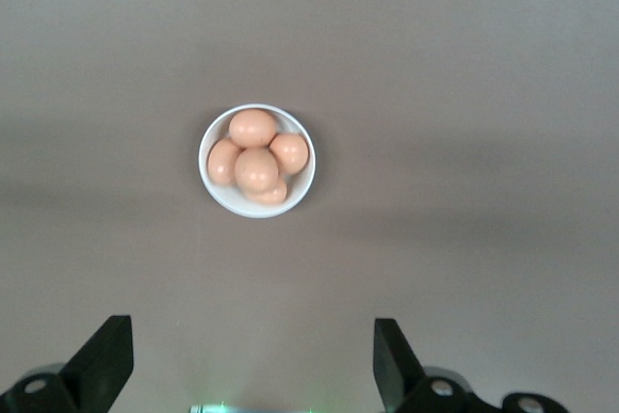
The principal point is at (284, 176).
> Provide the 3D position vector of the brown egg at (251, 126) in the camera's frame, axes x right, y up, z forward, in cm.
(-3.1, 4.9, 40.6)
